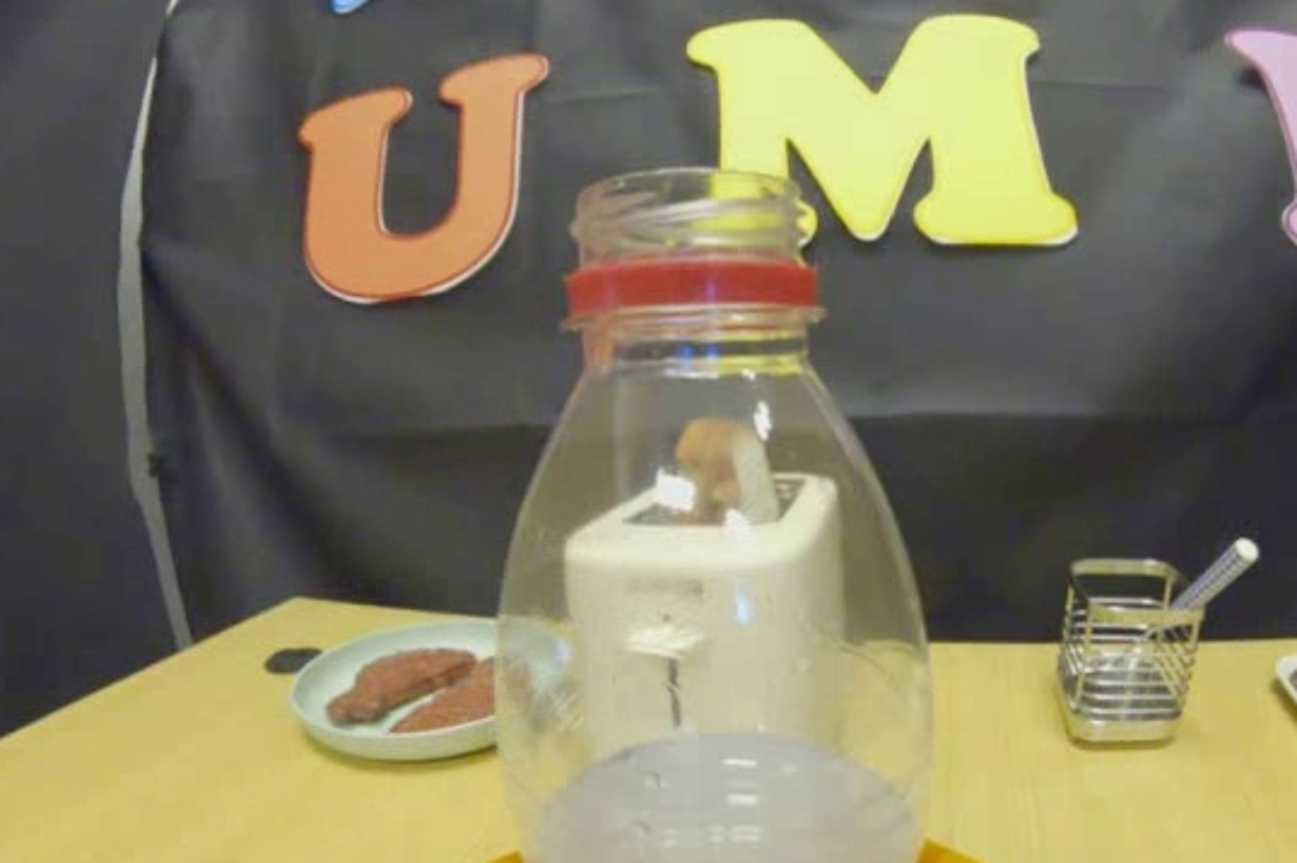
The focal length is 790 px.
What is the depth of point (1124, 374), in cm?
59.8
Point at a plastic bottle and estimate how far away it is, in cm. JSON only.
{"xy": [714, 697], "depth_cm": 9.6}
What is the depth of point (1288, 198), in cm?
51.5
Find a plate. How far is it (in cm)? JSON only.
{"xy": [468, 632], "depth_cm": 61.8}
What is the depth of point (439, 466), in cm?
77.6
